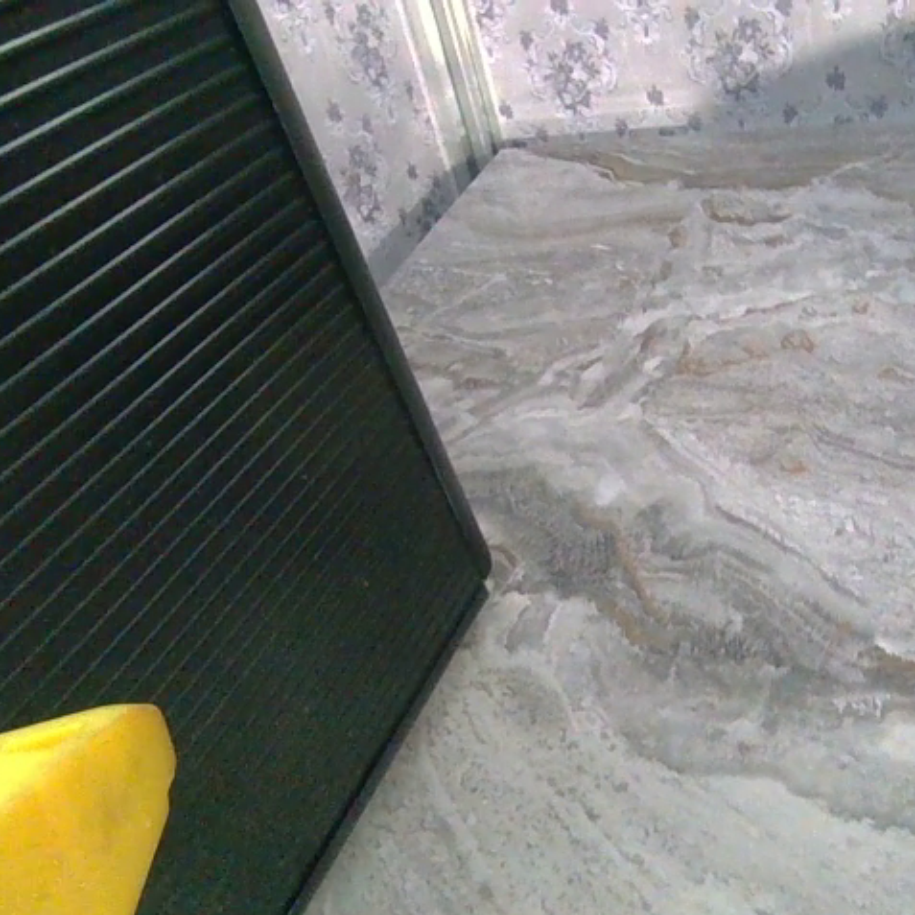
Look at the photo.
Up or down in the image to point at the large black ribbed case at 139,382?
Up
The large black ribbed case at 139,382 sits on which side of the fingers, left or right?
Left
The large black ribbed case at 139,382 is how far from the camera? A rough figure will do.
Roughly 0.13 m
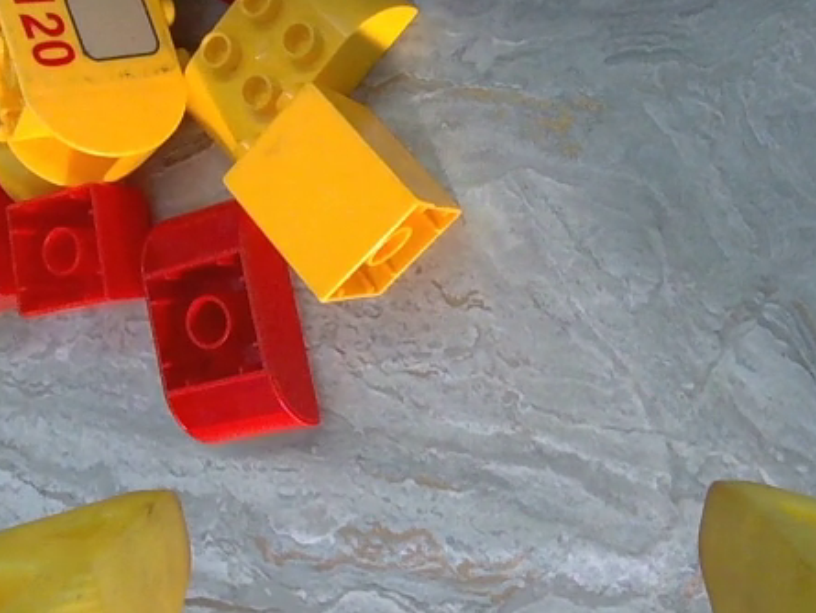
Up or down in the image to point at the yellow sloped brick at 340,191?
Up
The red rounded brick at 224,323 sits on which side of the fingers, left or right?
Left
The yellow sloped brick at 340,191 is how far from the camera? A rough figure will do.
Roughly 0.15 m
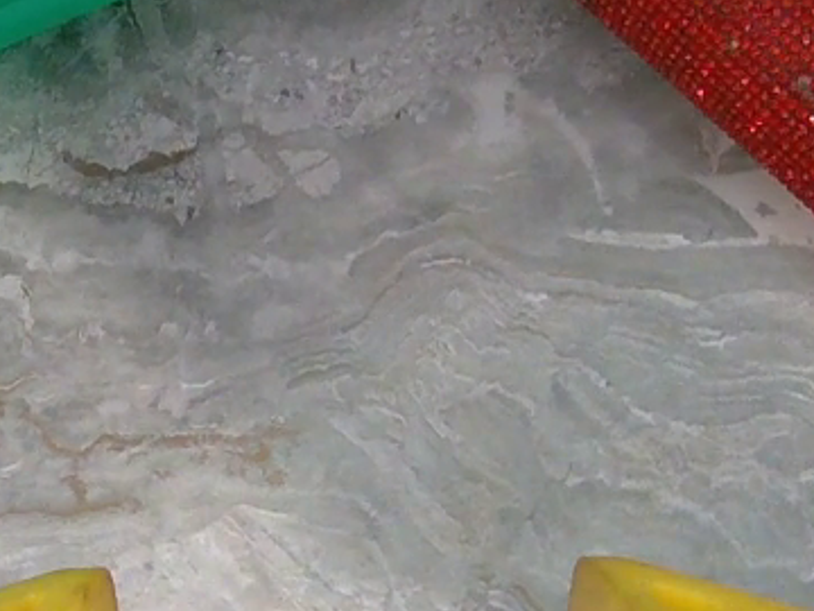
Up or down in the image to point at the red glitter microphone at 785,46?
Up
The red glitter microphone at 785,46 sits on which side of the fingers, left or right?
Right
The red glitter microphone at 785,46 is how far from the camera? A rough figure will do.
Roughly 0.15 m
